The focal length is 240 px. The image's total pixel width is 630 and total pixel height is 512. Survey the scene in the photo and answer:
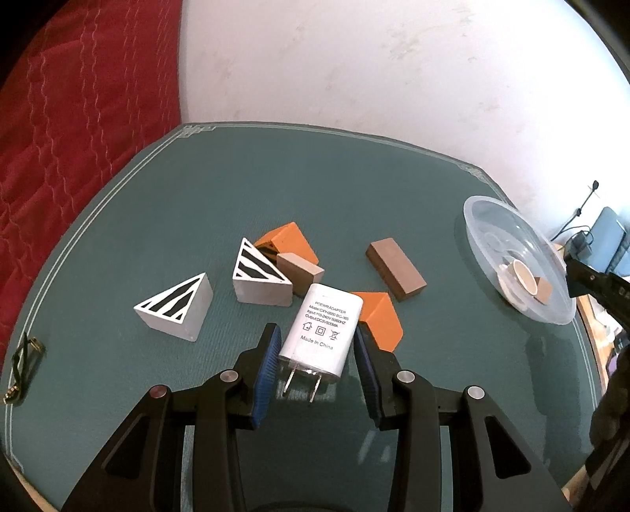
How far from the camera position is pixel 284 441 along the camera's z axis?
114 millimetres

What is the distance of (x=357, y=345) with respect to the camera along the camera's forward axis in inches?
4.13

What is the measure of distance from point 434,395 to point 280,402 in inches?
3.89

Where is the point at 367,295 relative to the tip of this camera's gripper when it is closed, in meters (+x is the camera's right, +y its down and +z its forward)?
(0.037, -0.014, 0.035)

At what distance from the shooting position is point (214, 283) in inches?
7.02

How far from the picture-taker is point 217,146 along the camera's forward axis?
346 millimetres

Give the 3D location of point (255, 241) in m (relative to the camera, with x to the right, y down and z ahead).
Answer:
(-0.053, -0.023, 0.213)

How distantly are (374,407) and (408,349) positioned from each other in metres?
0.107

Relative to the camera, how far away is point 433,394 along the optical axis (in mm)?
63

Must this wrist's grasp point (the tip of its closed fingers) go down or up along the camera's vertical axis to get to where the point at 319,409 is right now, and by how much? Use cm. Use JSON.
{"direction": "down", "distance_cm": 5.3}

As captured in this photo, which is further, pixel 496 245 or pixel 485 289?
pixel 496 245

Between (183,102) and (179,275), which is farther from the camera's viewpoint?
(183,102)

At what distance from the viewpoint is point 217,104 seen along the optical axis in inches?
17.65

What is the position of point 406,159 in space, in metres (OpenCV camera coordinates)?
(0.171, -0.200, 0.402)

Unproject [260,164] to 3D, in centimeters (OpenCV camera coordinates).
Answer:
(-7.6, -14.3, 31.3)

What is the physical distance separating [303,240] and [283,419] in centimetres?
13.4

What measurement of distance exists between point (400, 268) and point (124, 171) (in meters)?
0.419

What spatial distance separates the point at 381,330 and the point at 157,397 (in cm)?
13.3

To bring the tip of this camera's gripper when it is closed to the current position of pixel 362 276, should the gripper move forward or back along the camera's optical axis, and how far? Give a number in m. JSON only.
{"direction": "forward", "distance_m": 0.071}

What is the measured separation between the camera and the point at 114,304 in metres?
0.148

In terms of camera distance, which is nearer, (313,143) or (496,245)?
(496,245)

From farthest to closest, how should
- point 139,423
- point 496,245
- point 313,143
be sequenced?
1. point 313,143
2. point 496,245
3. point 139,423

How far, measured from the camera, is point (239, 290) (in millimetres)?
159

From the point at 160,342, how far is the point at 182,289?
45 millimetres

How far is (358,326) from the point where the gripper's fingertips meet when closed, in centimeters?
2.9

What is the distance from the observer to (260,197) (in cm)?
25.8

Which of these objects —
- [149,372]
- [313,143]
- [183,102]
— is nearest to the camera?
[149,372]
